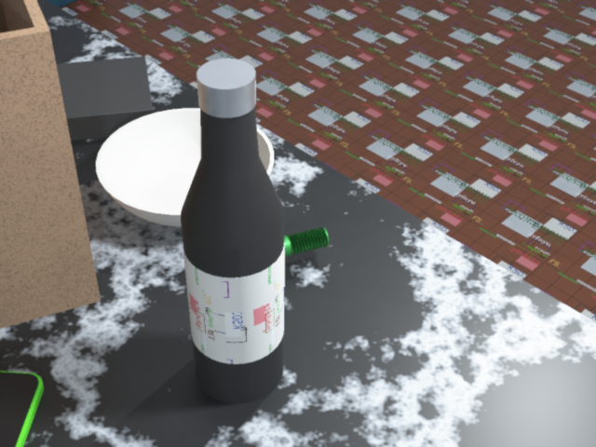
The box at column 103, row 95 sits 31.8 in from the camera.
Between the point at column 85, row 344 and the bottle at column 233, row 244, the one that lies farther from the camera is the point at column 85, row 344.
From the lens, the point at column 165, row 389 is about 23.1 in away.
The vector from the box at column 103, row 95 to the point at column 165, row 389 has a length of 13.0 in.
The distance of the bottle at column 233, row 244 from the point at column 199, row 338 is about 3.6 in.
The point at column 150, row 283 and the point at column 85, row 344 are 2.8 in apart.
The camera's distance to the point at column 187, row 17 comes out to 109.7 in.
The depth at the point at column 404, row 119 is 93.3 in.
